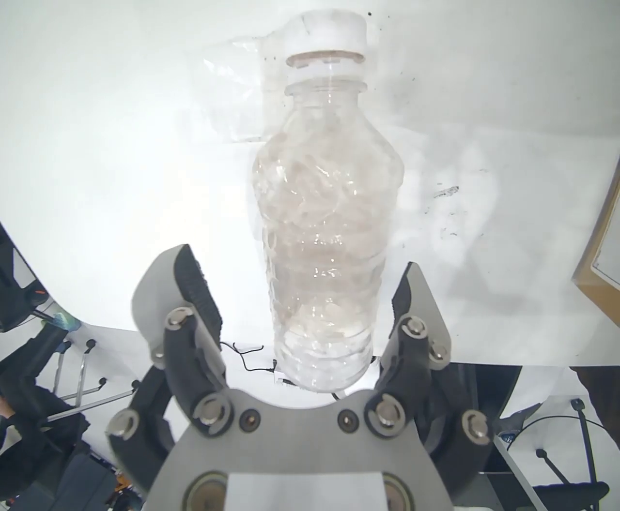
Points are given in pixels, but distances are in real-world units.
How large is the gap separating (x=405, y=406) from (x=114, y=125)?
0.217 meters

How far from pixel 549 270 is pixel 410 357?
143mm

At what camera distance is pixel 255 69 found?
0.116 meters

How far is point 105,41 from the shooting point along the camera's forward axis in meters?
0.120

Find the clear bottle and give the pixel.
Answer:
(326, 203)

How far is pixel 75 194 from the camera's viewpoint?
0.183 metres

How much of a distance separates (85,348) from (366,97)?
7.796 ft

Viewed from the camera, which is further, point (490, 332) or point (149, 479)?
point (490, 332)

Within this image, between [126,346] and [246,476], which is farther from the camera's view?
[126,346]

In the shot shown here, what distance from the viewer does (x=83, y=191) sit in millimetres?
180

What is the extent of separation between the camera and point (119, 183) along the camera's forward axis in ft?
0.554

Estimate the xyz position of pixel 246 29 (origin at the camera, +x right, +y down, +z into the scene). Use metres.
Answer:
(-0.027, -0.113, 0.107)

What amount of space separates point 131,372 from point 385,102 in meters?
2.248

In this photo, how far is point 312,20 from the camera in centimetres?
10.0

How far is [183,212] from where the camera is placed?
0.558ft

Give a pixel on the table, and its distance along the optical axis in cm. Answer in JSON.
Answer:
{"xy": [96, 145], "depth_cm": 15.6}

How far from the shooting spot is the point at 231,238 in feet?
0.569

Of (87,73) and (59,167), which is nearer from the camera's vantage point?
(87,73)

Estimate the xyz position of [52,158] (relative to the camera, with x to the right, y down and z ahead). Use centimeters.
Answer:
(-20.1, -7.9, 17.0)
